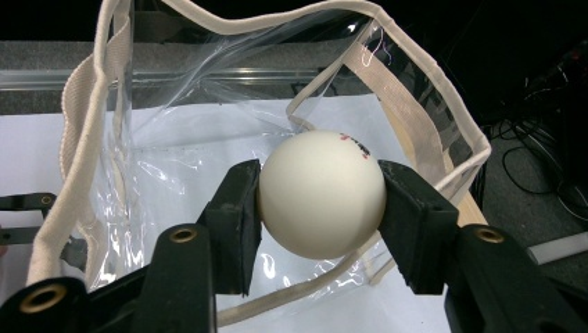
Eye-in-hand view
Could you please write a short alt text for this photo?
A robot gripper holds a white ball above a clear plastic bag with beige fabric trim.

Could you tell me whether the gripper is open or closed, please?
Closed around a ball

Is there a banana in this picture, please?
No, there is no banana in view.

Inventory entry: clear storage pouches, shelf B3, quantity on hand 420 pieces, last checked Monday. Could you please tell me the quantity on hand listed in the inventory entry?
420 pieces

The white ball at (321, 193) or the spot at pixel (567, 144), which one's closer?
The white ball at (321, 193).

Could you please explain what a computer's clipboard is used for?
It temporarily holds copied or cut content so that it can be pasted elsewhere.

